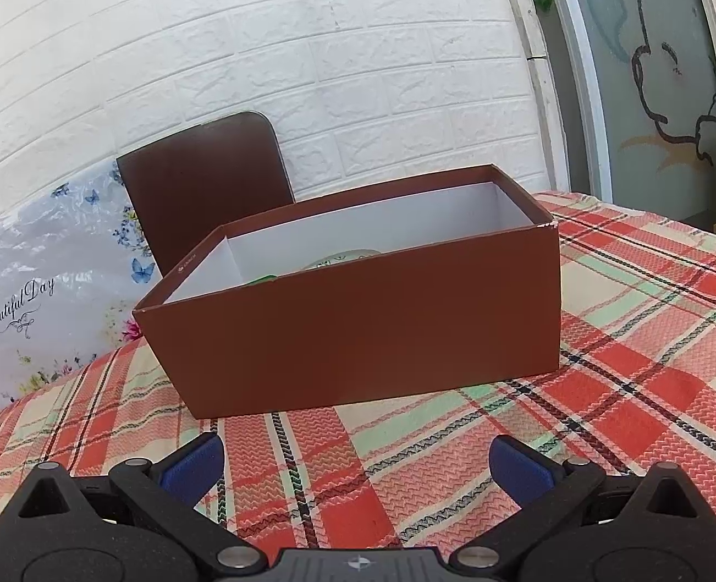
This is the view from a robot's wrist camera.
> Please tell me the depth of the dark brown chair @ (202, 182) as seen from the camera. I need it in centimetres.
approx. 48.8 centimetres
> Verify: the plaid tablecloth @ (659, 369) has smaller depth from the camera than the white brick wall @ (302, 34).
yes
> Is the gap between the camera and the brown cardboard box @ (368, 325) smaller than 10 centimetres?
no
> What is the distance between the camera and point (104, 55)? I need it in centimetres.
approx. 40.7 centimetres
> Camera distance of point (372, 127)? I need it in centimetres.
approx. 56.3 centimetres
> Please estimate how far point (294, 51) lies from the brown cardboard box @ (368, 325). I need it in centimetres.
approx. 45.2 centimetres
